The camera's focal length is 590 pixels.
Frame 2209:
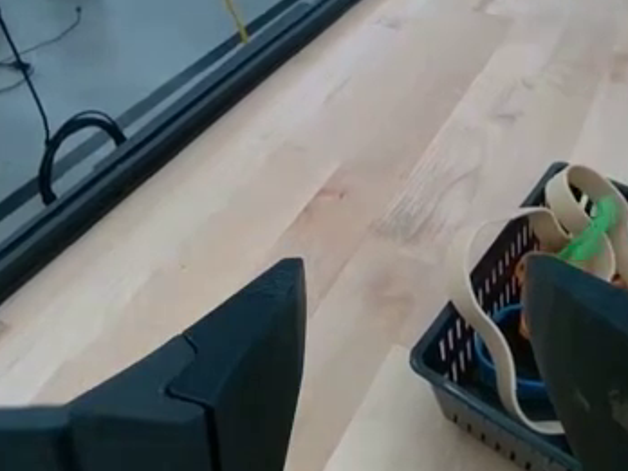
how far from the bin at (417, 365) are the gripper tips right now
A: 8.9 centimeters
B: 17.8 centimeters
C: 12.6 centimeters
C
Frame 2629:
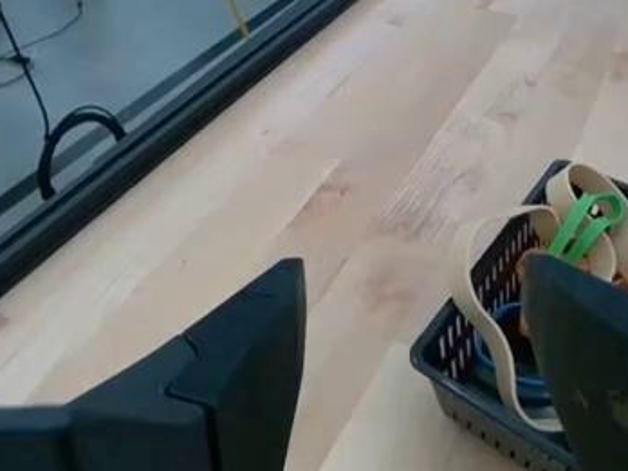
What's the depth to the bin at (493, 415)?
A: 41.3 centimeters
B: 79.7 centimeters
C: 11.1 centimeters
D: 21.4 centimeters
D
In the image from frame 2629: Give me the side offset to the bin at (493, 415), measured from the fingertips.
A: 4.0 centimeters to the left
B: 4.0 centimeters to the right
B
